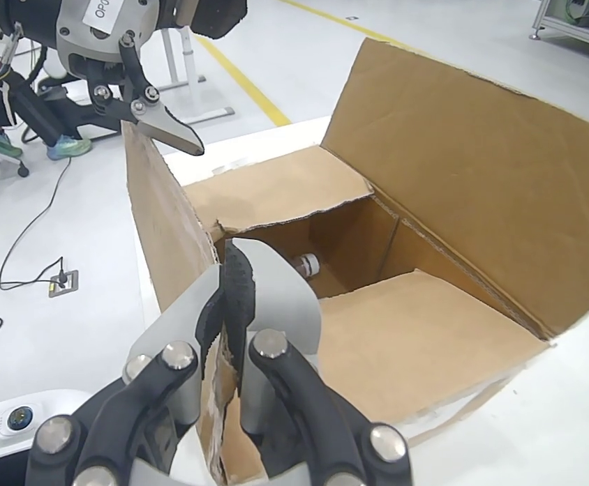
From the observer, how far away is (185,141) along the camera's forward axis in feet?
0.747

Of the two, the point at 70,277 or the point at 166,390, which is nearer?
the point at 166,390

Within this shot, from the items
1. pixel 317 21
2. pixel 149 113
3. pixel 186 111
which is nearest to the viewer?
pixel 149 113

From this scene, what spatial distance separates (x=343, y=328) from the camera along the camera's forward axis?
245 mm

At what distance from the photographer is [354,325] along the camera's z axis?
0.248 metres

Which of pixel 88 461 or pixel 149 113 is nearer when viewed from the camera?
pixel 88 461

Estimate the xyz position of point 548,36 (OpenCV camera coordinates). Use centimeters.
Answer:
(212.4, -172.8, 311.7)

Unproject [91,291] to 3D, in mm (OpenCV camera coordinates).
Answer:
(-797, 187, 1182)

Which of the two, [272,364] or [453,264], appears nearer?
[272,364]

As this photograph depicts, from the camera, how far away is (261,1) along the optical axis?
14.860 feet

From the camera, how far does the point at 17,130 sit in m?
2.089

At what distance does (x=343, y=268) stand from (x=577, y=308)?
0.251m

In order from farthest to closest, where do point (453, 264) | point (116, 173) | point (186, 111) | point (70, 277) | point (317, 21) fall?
1. point (317, 21)
2. point (186, 111)
3. point (116, 173)
4. point (70, 277)
5. point (453, 264)

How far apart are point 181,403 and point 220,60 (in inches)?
133.82

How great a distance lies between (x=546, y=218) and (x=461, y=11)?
444.0 cm

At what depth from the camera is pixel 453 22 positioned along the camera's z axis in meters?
3.454

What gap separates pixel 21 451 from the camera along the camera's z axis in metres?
0.496

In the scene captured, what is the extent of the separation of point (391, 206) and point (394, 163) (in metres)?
0.041

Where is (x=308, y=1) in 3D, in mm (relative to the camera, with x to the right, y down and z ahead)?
(157, -2991, 4331)

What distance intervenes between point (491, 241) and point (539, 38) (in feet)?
12.355

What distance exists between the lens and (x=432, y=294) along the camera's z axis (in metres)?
0.272

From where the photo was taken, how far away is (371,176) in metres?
0.376

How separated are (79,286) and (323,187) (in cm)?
122.8
